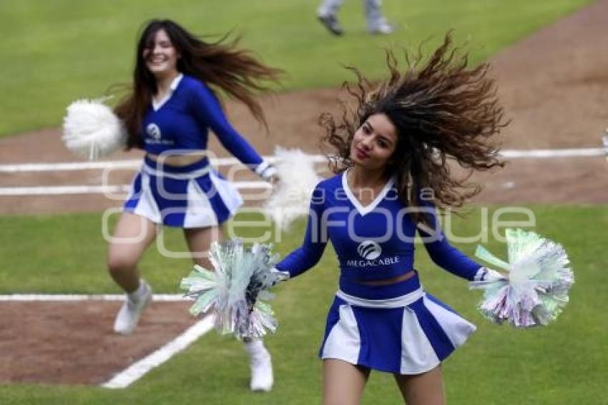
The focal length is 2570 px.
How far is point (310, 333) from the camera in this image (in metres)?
16.7

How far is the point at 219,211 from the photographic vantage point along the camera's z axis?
51.8 feet

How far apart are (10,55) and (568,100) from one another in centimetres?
1247

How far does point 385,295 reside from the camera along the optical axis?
11328 millimetres

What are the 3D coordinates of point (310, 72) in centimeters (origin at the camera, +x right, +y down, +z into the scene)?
(9, -164, 3237)

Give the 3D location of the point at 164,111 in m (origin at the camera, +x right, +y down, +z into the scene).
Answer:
(-0.85, -0.55, 15.58)

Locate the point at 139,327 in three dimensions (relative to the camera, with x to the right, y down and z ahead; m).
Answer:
(-1.11, 0.84, 17.28)

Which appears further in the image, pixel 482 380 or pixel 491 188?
pixel 491 188

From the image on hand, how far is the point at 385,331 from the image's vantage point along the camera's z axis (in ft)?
37.0

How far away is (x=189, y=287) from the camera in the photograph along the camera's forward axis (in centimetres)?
1132

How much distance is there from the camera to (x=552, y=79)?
29.7 m

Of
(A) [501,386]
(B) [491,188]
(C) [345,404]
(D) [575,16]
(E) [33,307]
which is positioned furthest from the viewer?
(D) [575,16]

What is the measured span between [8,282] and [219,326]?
27.4ft

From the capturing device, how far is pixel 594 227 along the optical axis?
20.3 meters

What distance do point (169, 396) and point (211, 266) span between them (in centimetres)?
85

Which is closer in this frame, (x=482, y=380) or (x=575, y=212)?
(x=482, y=380)

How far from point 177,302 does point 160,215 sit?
2609mm

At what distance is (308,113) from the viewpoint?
93.0 ft

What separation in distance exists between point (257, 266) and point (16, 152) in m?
16.2

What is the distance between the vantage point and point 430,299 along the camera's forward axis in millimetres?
11586

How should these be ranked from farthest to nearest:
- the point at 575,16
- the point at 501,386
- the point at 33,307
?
the point at 575,16, the point at 33,307, the point at 501,386

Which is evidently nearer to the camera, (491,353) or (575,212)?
(491,353)

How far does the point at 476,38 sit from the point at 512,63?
9.66 feet
